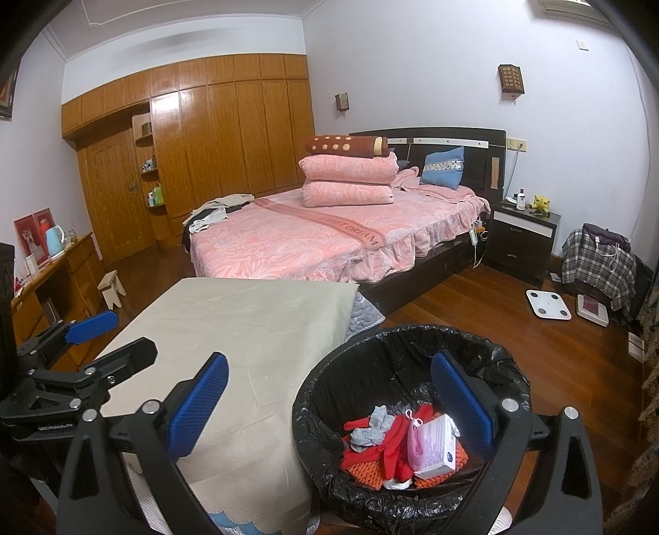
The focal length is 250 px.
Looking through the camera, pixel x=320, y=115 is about 123.9 inches away.
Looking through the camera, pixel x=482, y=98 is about 53.6 inches away.
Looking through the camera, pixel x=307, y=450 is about 9.9 inches away.
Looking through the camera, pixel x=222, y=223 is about 62.0 inches away.
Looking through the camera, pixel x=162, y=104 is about 79.8 inches away.
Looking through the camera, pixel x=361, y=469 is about 13.0 inches away.
